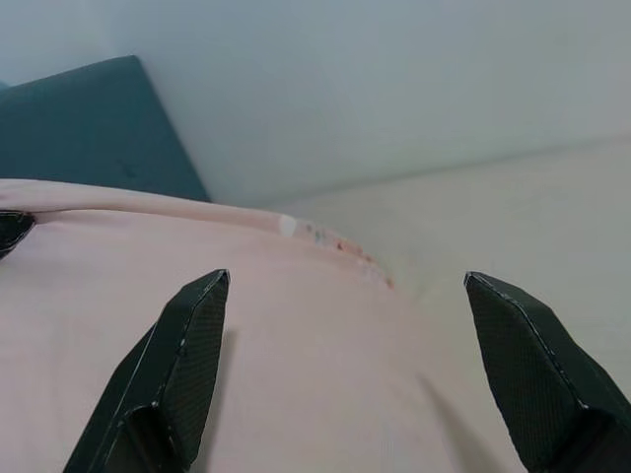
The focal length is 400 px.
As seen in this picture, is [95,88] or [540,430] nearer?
[540,430]

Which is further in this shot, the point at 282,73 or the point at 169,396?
the point at 282,73

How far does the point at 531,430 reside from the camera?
0.079 metres

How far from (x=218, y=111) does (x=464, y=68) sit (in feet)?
1.817

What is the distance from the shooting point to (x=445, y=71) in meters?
0.834

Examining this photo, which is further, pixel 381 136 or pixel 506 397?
pixel 381 136

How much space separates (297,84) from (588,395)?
896mm

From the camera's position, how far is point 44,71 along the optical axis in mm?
814

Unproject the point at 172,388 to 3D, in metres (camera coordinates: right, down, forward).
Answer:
(-0.026, 0.028, 0.072)

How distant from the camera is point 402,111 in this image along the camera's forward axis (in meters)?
0.883

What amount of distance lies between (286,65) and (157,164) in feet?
1.187

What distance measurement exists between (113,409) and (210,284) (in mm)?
39

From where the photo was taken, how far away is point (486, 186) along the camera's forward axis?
0.829 meters

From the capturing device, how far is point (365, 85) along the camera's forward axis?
34.18 inches

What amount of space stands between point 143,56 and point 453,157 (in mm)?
743

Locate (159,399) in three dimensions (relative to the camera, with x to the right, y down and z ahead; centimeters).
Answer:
(-2.6, 2.9, 6.7)

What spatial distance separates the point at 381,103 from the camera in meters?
0.881

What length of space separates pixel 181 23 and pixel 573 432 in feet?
3.244

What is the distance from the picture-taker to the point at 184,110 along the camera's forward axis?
961 millimetres

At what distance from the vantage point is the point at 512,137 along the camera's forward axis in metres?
0.879

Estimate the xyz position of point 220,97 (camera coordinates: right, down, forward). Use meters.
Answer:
(-0.222, -0.308, 0.929)
